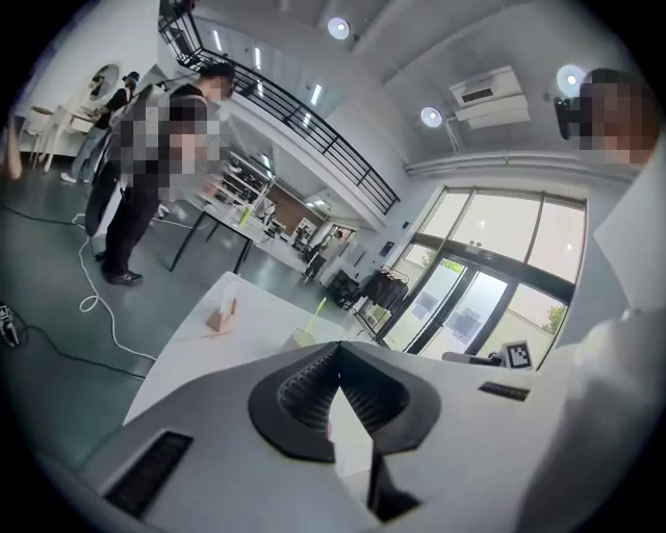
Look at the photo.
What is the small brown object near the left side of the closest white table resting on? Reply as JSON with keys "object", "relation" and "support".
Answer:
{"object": "small brown object", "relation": "on", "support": "white table"}
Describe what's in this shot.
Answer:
A fisheye wrist-camera view of a bright, high-ceilinged workspace with people standing around, tables, cables on the floor, an upper railing and large glass doors.
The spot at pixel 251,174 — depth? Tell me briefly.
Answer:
The depth is 3.39 m.
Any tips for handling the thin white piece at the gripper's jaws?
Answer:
Grip it lightly and move slowly so it doesn't bend or slip.
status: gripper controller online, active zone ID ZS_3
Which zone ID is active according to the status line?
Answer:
The active zone ID is ZS_3.
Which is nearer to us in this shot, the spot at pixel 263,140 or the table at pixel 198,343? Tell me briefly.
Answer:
Should be the table at pixel 198,343.
